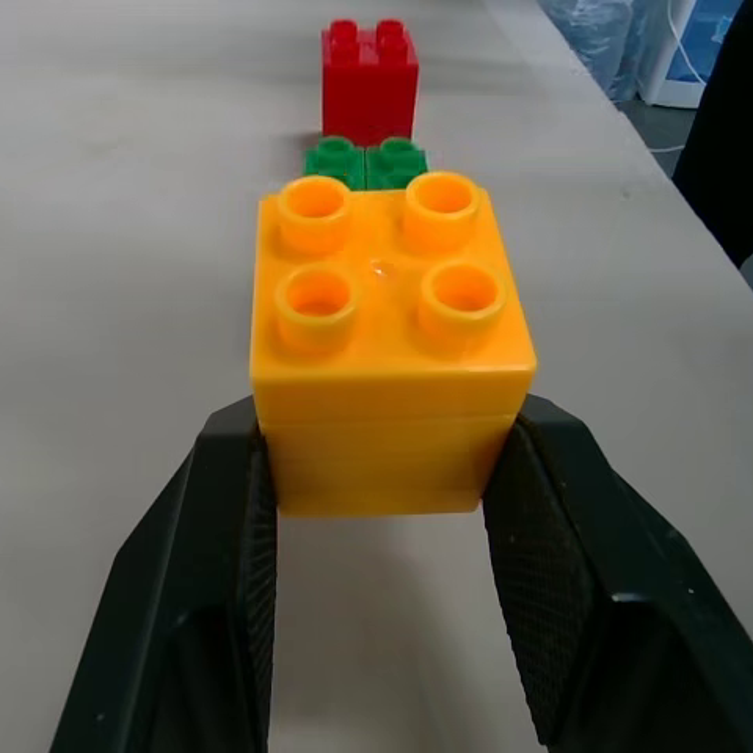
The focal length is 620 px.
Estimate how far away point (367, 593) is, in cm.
10.3
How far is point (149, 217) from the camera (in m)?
0.195
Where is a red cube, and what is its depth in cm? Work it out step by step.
Pixel: (369, 63)
Edge pixels: (323, 82), (416, 82)
Apparent span = 416 - 323 = 93 px
True span ≈ 2.9 cm
Depth = focal length · true span / apparent span = 620 · 2.9 / 93 = 19.3 cm
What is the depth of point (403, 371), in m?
0.071
